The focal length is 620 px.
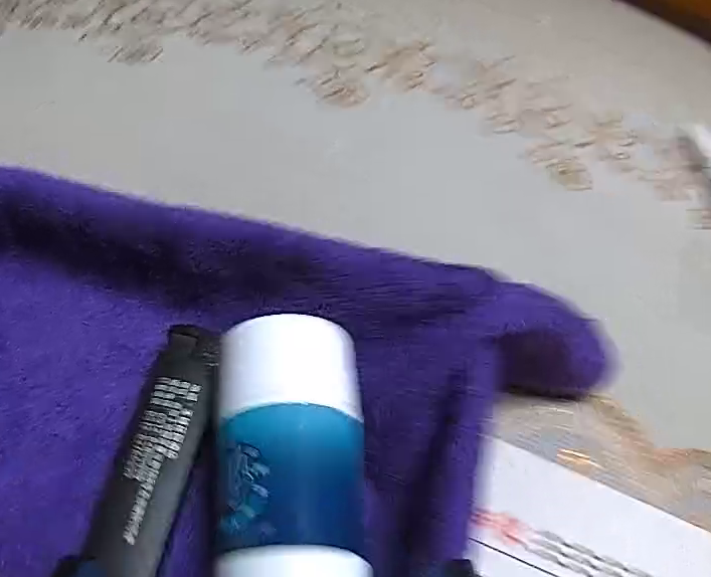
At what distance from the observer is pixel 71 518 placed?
144mm

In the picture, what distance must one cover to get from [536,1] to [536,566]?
1601 mm

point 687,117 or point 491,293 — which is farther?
point 687,117

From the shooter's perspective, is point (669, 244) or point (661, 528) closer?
point (661, 528)

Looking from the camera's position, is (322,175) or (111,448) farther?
(322,175)

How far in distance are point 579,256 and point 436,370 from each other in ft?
0.386

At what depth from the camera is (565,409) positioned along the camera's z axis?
196 millimetres

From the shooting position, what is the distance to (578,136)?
0.987ft

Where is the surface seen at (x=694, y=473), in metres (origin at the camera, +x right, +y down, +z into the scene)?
(0.122, 0.058, 0.189)

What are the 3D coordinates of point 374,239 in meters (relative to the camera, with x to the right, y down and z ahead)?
(0.007, -0.018, 0.231)

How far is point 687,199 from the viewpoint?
0.946 ft

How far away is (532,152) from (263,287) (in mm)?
166

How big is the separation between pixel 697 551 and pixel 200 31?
33.6 cm

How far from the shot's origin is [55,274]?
19.0 centimetres

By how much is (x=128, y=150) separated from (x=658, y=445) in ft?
0.777

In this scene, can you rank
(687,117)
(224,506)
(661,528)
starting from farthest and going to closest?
(687,117), (661,528), (224,506)

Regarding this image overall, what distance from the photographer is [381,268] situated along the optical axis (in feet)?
0.566

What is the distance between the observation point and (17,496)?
0.477 feet

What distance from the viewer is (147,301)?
0.616 ft

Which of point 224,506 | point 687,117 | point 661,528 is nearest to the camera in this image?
point 224,506

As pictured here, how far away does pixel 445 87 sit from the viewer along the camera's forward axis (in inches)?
12.10

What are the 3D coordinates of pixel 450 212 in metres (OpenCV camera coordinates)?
(0.038, -0.031, 0.247)

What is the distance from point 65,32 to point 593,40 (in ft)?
4.509
